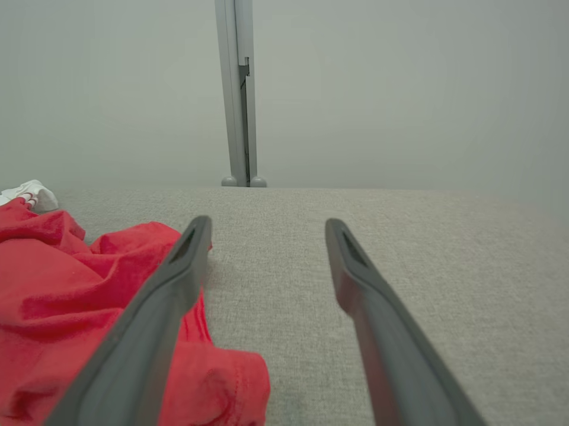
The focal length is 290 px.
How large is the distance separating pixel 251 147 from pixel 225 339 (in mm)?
517

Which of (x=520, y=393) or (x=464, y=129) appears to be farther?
(x=464, y=129)

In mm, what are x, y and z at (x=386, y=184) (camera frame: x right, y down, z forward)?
(236, -68, 683)

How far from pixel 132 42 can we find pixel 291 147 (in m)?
0.378

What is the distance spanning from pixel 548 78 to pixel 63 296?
80.3cm

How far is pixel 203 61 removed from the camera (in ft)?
1.821

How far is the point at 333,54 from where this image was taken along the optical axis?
1.778 ft

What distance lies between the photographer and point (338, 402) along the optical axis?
0.522 ft

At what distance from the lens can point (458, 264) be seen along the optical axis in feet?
0.855

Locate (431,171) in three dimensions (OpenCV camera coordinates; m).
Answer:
(0.331, -0.095, 0.660)

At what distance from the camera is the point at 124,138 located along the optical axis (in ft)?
2.103

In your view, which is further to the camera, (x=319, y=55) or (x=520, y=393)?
(x=319, y=55)

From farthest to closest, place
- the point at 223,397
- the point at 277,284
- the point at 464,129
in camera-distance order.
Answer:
1. the point at 464,129
2. the point at 277,284
3. the point at 223,397

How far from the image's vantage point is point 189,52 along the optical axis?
0.547m

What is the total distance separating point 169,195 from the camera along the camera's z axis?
366mm

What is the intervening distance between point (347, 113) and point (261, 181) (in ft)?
0.792

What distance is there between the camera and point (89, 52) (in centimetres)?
54.8
